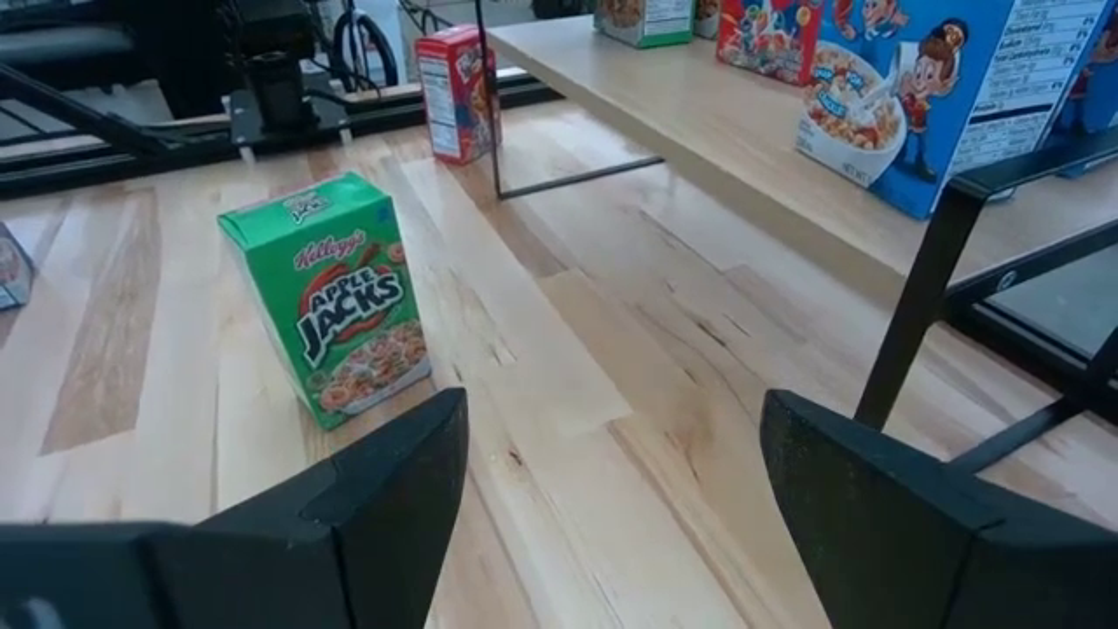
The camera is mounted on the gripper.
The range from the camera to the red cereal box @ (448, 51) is 530 millimetres.
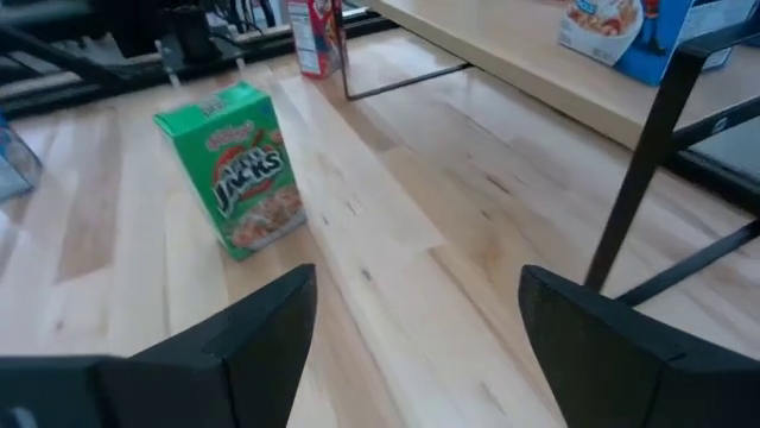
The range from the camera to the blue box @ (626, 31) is 180 millimetres.
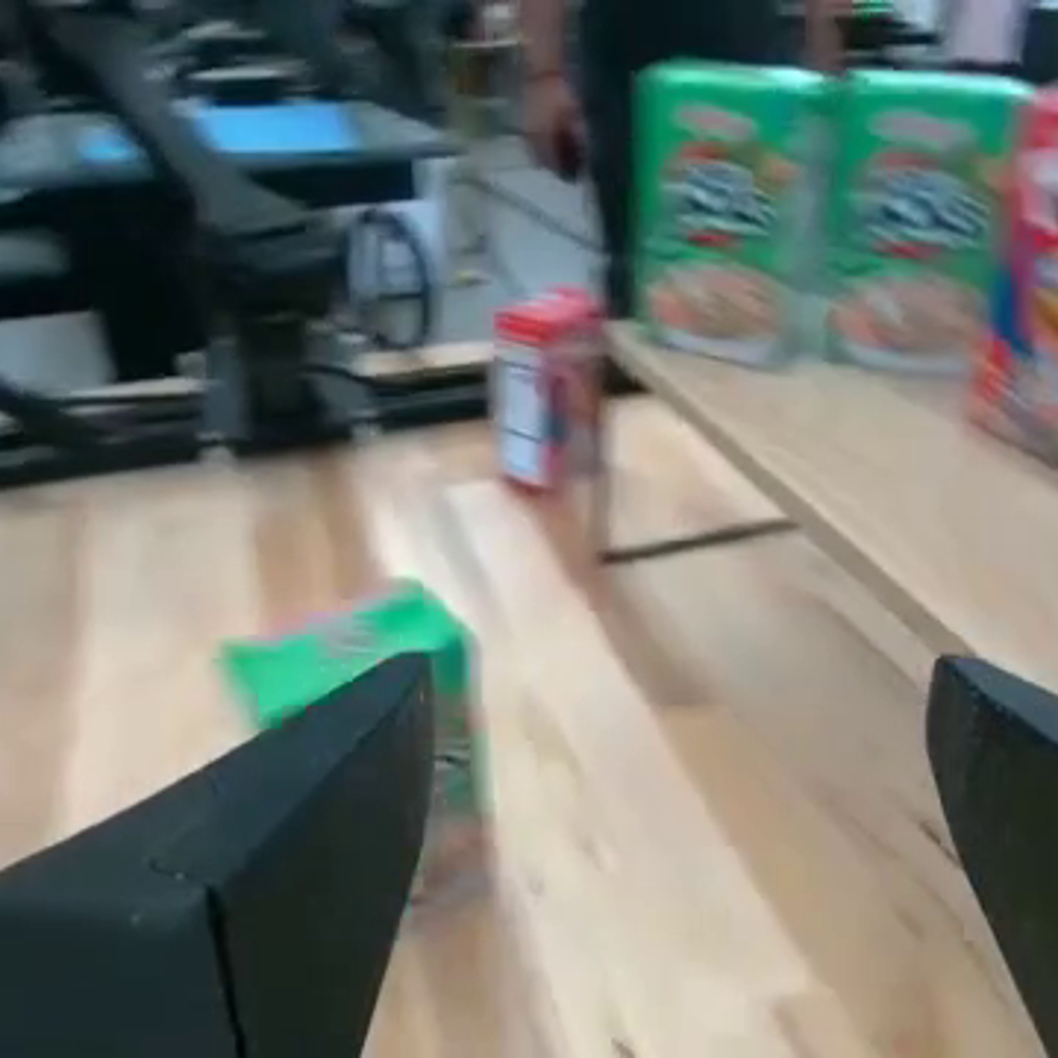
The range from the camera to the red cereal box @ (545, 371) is 602 millimetres.
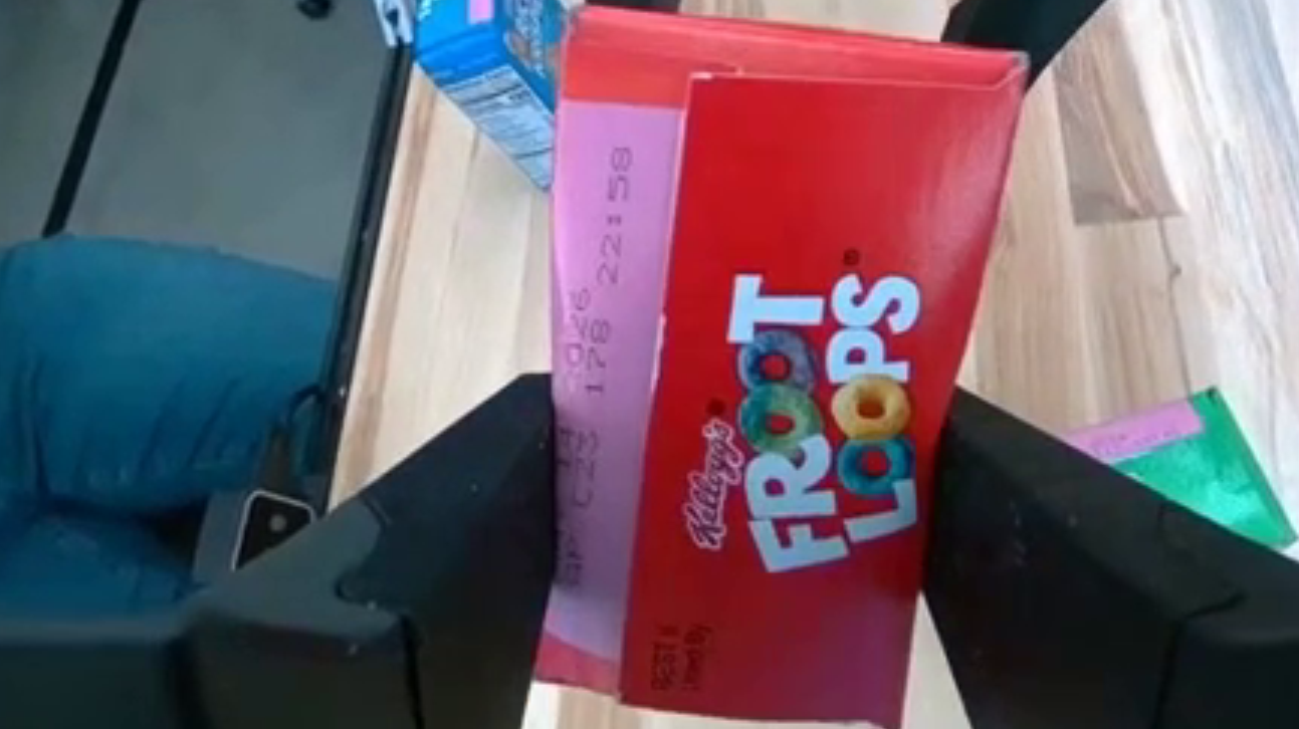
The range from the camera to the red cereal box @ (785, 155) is 80 millimetres.
